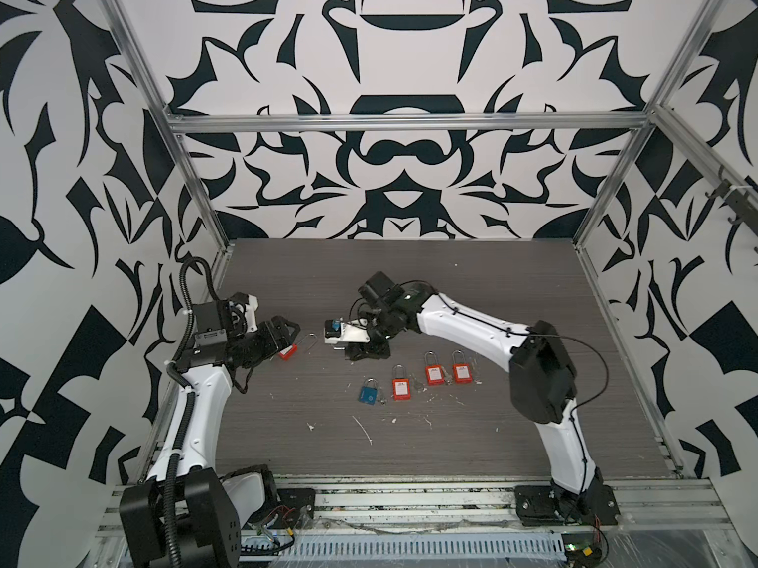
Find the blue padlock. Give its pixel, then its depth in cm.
(368, 395), 89.8 cm
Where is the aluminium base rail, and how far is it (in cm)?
(341, 506), 76.6 cm
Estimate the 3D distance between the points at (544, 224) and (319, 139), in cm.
76.6
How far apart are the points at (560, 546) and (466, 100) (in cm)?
98.9
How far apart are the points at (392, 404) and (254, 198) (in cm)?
74.2
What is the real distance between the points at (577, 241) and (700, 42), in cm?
59.7
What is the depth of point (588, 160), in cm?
106.0
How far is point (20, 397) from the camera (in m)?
0.579
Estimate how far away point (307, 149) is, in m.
1.043
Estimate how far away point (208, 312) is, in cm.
64.3
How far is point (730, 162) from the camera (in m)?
0.750
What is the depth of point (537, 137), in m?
1.016
